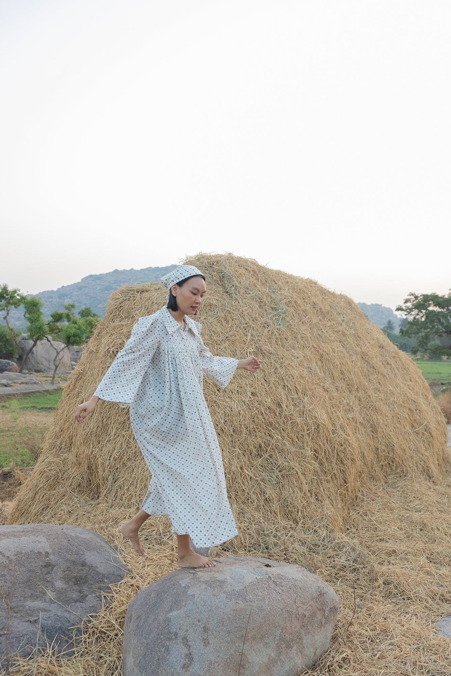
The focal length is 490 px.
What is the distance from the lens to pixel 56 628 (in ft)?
9.71

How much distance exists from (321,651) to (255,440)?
201 cm

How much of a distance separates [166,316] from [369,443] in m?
3.64

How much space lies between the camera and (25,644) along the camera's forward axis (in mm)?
2789

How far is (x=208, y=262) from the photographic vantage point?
6.07 meters

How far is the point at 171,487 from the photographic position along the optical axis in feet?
9.97

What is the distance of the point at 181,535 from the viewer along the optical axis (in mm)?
3065

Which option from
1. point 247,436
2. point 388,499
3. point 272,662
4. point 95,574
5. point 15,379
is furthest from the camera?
point 15,379

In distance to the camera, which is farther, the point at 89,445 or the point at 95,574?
the point at 89,445

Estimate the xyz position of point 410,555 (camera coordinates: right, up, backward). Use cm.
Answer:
(175, -206, -467)

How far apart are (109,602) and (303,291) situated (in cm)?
462

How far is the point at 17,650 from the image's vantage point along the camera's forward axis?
272 cm

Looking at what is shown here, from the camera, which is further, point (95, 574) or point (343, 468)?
point (343, 468)

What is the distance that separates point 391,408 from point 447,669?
391 cm

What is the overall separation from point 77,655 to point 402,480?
4.51 metres

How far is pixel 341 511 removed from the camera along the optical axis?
4988mm

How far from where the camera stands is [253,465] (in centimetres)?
466

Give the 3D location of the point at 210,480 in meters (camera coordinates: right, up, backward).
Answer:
(-0.10, -0.89, -3.09)

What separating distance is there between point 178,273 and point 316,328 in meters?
3.51

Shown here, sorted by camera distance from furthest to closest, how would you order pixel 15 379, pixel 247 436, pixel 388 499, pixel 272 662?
pixel 15 379, pixel 388 499, pixel 247 436, pixel 272 662

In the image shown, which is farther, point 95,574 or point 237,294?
point 237,294

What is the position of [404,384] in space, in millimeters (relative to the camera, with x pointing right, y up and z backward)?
(2678, -697, -7398)

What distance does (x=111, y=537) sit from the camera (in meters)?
4.07
